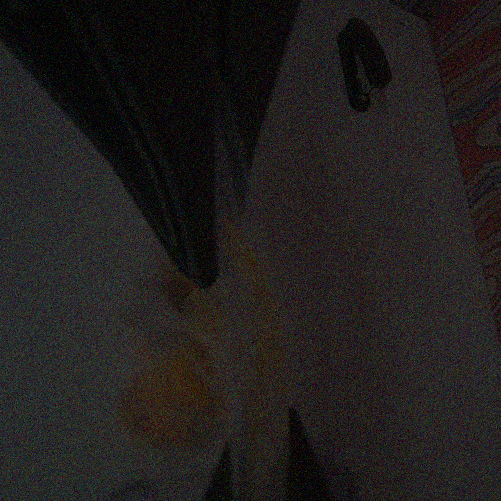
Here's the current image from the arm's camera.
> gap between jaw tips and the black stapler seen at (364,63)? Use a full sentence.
The black stapler seen at (364,63) lies roughly 15.7 inches from the fingertips.
